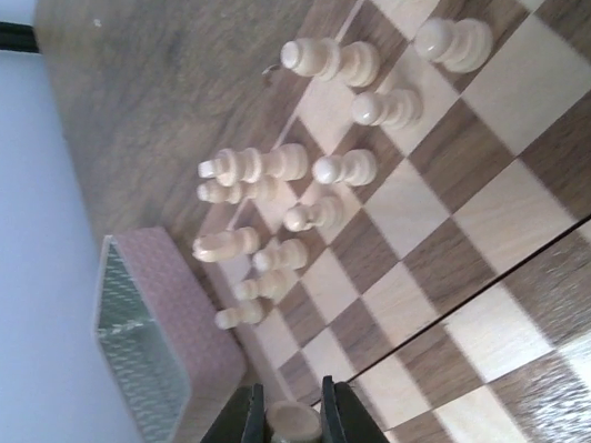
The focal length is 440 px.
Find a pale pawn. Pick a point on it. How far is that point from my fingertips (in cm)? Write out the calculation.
Where the fingertips would meet: pixel (292, 410), depth ~ 9.5 cm
Pale pawn: pixel (454, 43), depth ~ 13.4 cm
Ahead = object depth - fingertip depth = 13.4 - 9.5 = 3.9 cm
Right of the fingertips ~ 5.1 cm
Down from the fingertips ~ -10.0 cm
Straight-line distance = sqrt(ahead**2 + right**2 + down**2) = sqrt(3.9**2 + 5.1**2 + (-10.0)**2) = 11.9 cm
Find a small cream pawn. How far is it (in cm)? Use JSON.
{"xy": [356, 168], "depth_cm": 18.0}
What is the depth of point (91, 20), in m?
0.46
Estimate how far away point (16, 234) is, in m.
0.61
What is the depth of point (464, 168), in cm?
15.5
